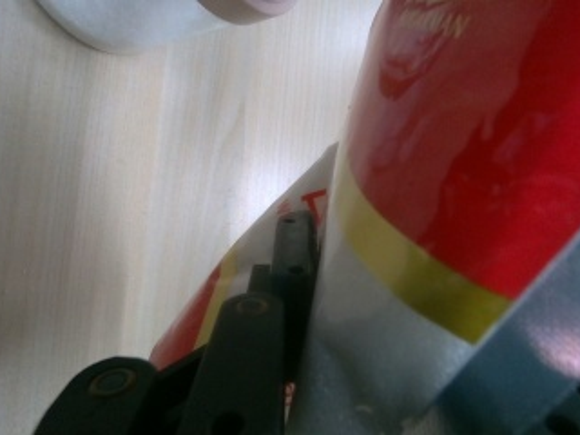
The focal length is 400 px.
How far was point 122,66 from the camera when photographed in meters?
0.201

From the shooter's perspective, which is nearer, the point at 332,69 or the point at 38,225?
the point at 38,225

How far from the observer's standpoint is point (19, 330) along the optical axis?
16.5 cm

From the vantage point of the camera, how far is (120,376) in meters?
0.063

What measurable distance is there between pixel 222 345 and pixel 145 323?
0.568 ft

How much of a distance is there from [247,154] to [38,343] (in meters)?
0.173

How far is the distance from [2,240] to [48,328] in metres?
0.044

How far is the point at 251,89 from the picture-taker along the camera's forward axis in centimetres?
29.2

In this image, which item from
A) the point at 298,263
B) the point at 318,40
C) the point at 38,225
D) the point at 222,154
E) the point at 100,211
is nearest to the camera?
the point at 298,263

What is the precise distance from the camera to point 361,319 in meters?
0.066

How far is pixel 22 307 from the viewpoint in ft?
0.544

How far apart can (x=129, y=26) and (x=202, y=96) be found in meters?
0.086

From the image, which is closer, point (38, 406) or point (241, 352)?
point (241, 352)

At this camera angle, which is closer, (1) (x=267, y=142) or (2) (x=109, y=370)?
(2) (x=109, y=370)

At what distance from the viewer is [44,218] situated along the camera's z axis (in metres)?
0.172

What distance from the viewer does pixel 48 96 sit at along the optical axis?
0.171m

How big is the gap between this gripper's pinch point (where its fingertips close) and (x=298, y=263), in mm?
26

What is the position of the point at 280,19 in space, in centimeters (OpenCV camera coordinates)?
(-0.8, -16.2, 32.0)

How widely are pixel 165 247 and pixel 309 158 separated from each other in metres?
0.181

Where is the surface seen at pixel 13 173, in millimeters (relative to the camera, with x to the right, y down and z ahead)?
(-111, -18, 162)

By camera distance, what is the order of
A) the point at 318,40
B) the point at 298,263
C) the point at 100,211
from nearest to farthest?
the point at 298,263, the point at 100,211, the point at 318,40

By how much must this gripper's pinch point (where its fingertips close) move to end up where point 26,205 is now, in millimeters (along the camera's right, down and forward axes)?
(-122, -11, 54)

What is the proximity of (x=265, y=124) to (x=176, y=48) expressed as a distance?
95mm

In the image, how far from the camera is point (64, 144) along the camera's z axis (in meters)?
0.178

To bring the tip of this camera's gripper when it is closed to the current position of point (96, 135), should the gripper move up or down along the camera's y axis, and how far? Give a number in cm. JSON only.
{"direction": "up", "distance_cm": 4.6}

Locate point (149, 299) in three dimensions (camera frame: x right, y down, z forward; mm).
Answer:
(-78, 46, 221)

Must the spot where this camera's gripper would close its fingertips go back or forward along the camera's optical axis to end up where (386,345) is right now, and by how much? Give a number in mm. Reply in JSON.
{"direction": "back", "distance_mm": 49}
